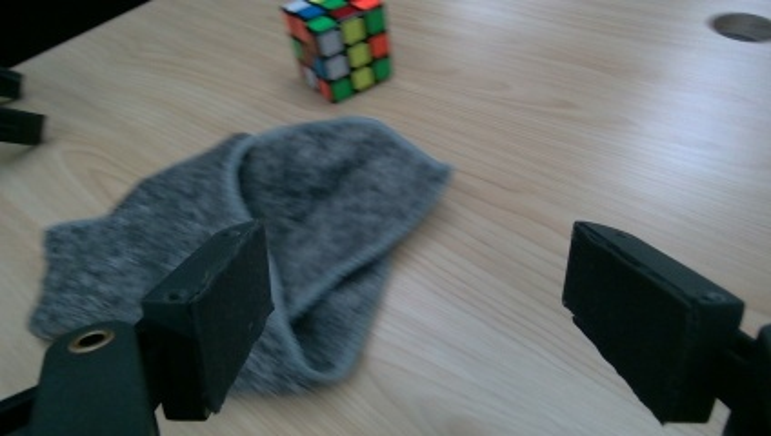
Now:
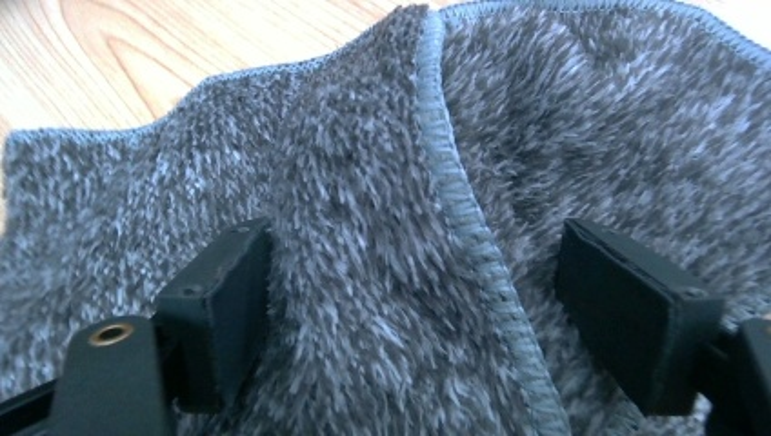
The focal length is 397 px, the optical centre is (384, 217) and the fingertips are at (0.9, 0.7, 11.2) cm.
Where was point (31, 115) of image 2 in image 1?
[48, 217]
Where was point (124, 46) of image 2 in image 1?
[101, 174]
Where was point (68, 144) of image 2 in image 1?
[71, 227]
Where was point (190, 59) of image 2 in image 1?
[137, 175]
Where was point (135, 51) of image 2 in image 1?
[107, 176]
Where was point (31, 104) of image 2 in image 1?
[48, 212]
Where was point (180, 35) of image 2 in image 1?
[132, 163]
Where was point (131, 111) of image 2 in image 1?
[106, 207]
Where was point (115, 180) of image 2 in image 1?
[97, 242]
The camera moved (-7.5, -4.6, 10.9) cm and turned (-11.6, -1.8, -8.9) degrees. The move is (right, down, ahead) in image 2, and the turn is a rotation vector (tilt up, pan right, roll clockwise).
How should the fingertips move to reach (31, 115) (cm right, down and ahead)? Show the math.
In image 1: (48, 217)
Lens distortion: small, but the parallax is too slight for a reliable depth
Depth ≈ 14.0 cm
Right of the camera ≈ -12.6 cm
Down from the camera ≈ -3.7 cm
Offset = (right, down, depth) - fingertips = (-12.6, -3.7, 14.0) - (0.9, 0.7, 11.2) = (-13.5, -4.4, 2.8) cm
Would the fingertips close on that exact spot? no
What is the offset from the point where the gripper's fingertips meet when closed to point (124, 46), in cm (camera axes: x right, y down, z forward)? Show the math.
In image 1: (101, 174)
Lens distortion: small
Corrected for the turn = (101, 174) rotated by (11.6, 1.8, 8.9) degrees = (121, 47)
Parallax in x = 121 - 124 = -3 px, too small to triangulate
Depth ≈ 15.5 cm
Right of the camera ≈ -10.3 cm
Down from the camera ≈ -6.8 cm
Offset = (right, down, depth) - fingertips = (-10.3, -6.8, 15.5) - (0.9, 0.7, 11.2) = (-11.2, -7.5, 4.3) cm
Would the fingertips close on that exact spot? no
